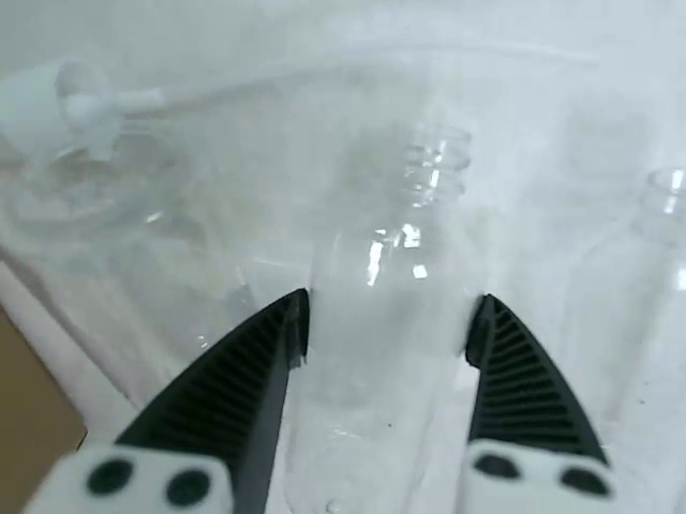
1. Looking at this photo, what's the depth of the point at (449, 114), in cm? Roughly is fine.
12
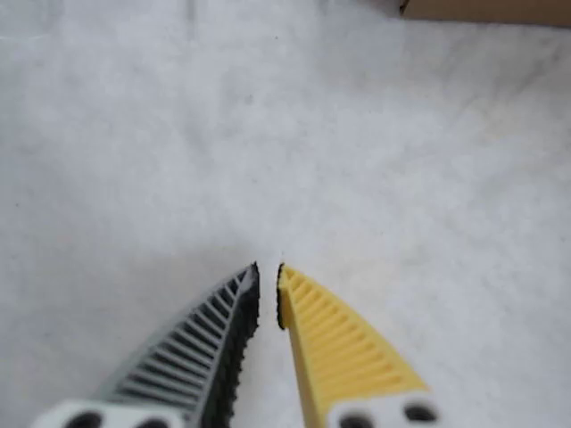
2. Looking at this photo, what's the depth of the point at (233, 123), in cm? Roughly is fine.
19
